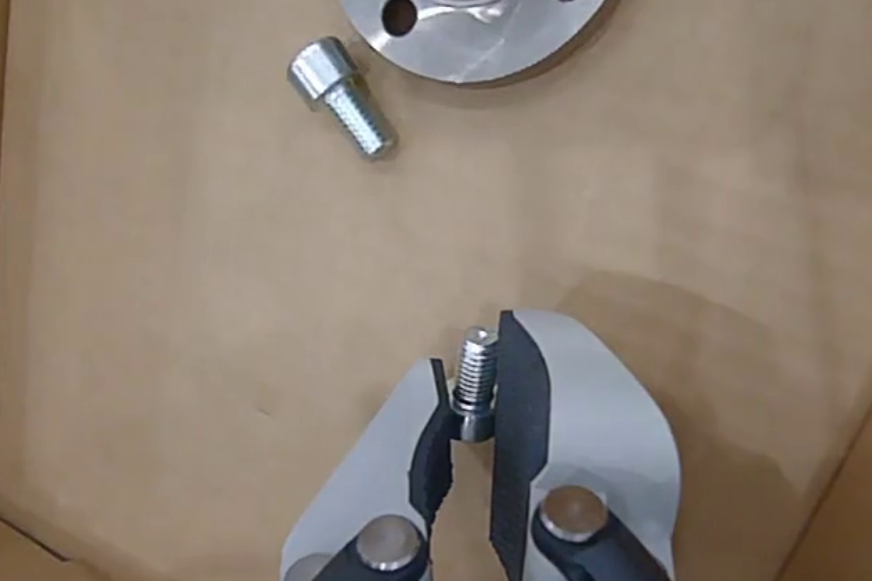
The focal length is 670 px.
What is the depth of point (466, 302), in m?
0.122
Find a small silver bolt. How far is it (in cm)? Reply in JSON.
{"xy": [473, 384], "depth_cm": 11.9}
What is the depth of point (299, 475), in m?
0.143
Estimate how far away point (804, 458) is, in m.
0.112
